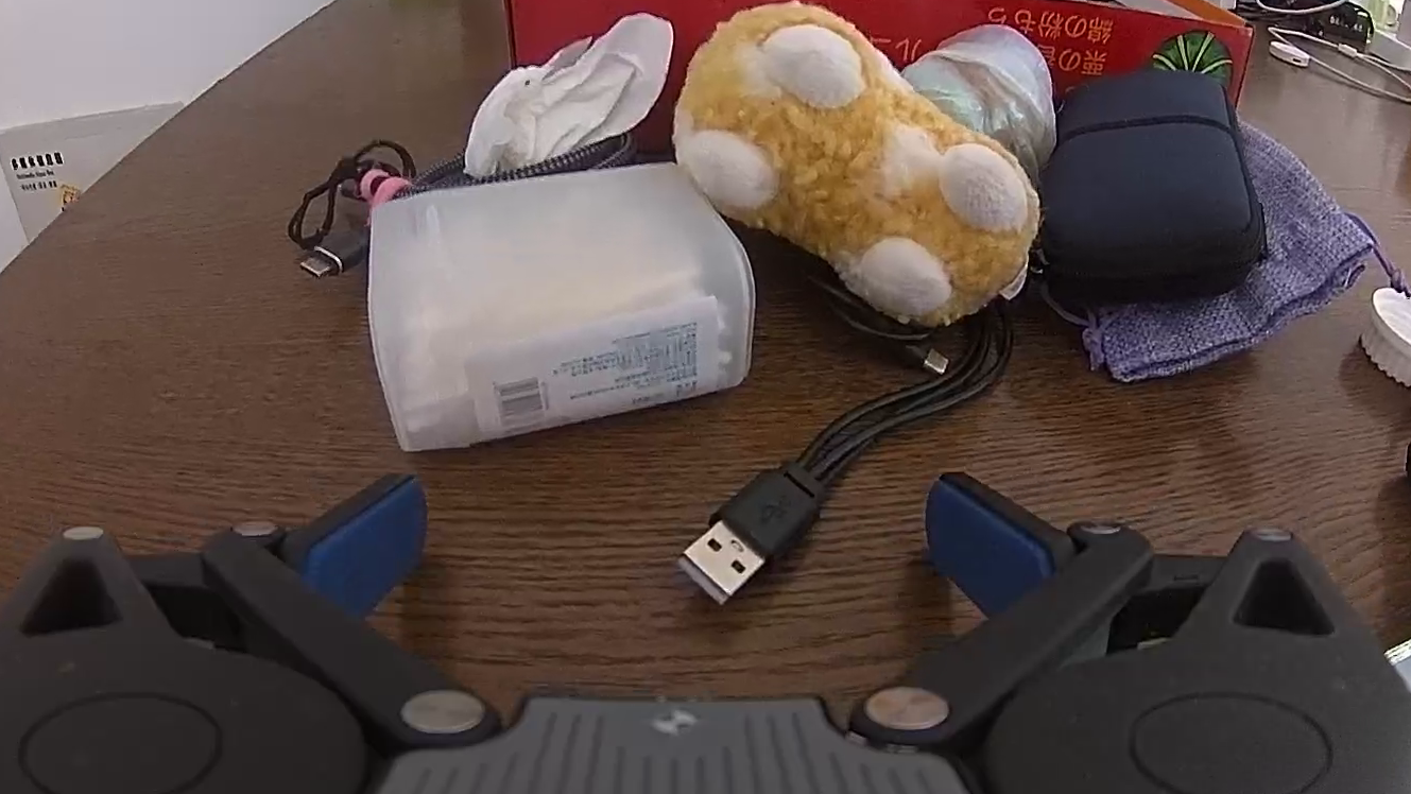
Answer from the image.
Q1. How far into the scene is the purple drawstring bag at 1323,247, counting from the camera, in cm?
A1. 16.8 cm from the camera.

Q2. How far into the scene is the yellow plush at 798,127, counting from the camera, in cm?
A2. 18.2 cm from the camera.

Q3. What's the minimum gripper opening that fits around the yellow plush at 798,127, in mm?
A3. Just about 50 mm.

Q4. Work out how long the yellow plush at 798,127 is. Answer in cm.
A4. Around 9.7 cm long.

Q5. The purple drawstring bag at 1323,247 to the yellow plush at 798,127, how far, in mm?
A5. The distance is about 156 mm.

